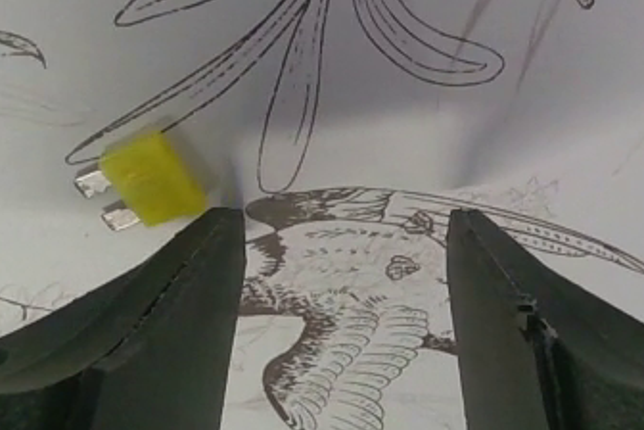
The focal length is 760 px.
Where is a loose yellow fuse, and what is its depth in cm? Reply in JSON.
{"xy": [148, 181], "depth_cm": 14.0}
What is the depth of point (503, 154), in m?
0.16
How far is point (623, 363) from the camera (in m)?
0.08
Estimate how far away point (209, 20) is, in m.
0.12
